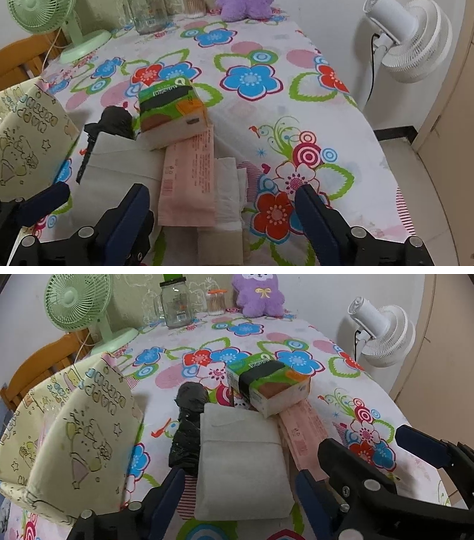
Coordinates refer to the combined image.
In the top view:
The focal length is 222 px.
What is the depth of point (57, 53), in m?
0.59
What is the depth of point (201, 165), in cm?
16.4
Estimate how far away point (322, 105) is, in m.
0.23
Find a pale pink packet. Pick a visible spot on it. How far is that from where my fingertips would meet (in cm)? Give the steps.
Where the fingertips would meet: at (223, 189), depth ≈ 12.9 cm
Pale pink packet: at (189, 180), depth ≈ 15.5 cm
Ahead = object depth - fingertip depth = 15.5 - 12.9 = 2.6 cm
Right of the fingertips ≈ -2.4 cm
Down from the fingertips ≈ 0.1 cm
Total distance = sqrt(ahead^2 + right^2 + down^2) = sqrt(2.6^2 + (-2.4)^2 + 0.1^2) = 3.5 cm
